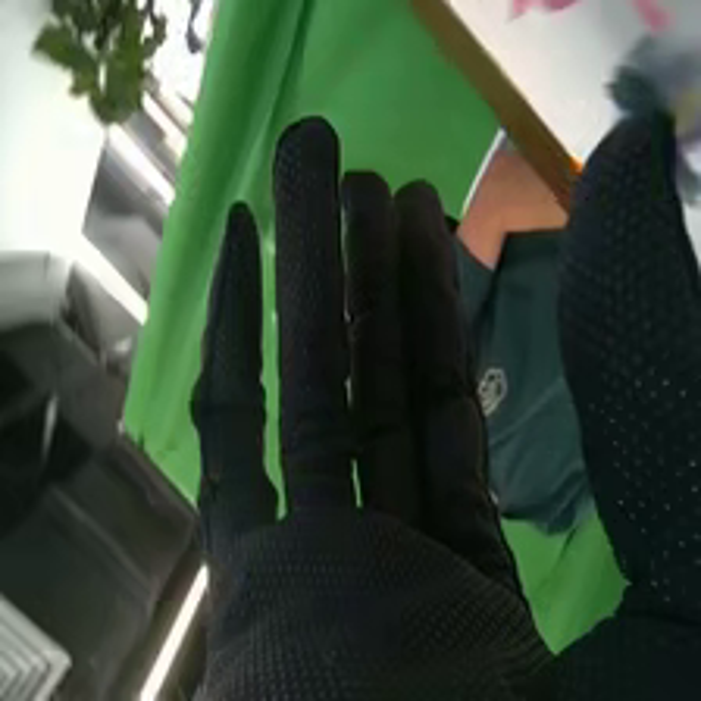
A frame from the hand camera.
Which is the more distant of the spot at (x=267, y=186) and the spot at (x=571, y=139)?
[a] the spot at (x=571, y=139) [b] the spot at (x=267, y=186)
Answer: [b]
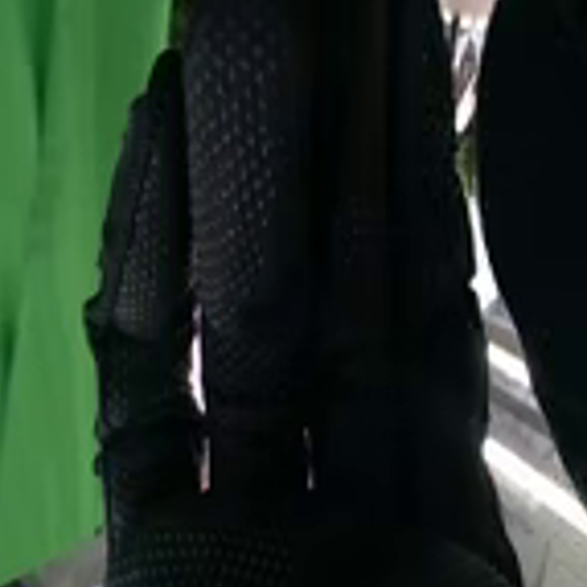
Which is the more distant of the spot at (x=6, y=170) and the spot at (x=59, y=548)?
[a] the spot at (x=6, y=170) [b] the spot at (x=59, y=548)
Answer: [b]
